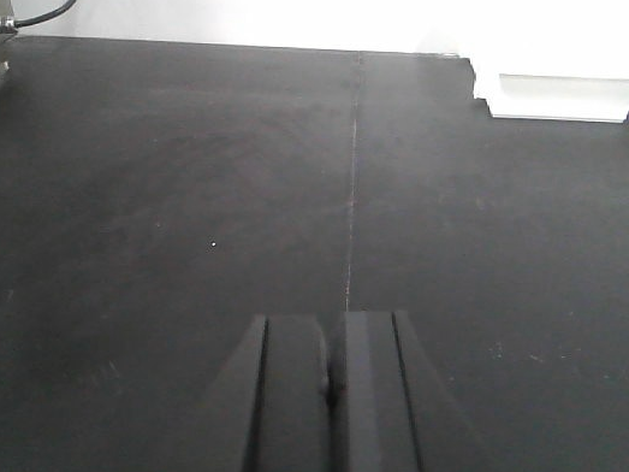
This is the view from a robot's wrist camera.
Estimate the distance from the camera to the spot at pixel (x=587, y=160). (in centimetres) 51.5
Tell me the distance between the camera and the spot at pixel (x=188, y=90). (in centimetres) 63.3
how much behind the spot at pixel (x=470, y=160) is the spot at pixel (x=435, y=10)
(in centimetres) 22.6
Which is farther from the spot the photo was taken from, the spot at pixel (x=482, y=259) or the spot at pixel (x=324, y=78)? spot at pixel (x=324, y=78)
